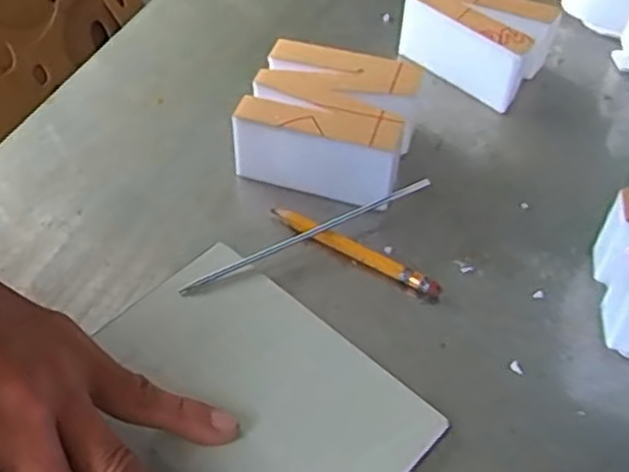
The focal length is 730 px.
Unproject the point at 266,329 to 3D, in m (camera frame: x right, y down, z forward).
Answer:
(-0.022, 0.042, 0.327)

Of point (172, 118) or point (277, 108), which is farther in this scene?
point (172, 118)

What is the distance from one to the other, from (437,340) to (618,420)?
8.0cm

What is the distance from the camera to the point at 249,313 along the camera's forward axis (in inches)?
13.08

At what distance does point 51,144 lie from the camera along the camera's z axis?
16.00 inches

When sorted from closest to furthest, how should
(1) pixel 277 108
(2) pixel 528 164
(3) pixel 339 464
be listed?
(3) pixel 339 464, (1) pixel 277 108, (2) pixel 528 164

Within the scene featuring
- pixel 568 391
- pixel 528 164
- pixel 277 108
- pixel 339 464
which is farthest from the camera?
pixel 528 164

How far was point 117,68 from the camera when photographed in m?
0.442

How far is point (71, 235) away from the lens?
0.361 metres

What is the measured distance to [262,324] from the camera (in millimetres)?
329

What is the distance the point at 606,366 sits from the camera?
0.331 meters

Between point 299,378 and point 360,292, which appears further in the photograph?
point 360,292

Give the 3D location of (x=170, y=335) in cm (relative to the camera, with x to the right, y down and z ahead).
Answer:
(-6.5, 4.4, 32.2)

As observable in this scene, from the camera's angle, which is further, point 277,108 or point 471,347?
point 277,108

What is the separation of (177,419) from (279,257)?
0.099m

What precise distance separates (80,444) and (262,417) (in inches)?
3.09

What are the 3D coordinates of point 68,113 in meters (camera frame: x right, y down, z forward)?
(-0.146, -0.072, 0.421)

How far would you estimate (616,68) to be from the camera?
477 millimetres

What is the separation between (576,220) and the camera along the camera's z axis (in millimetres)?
380

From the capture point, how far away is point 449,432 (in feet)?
0.985

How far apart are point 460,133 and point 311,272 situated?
137 mm

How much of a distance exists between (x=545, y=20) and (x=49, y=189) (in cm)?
29.6

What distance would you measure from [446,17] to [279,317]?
0.684 feet
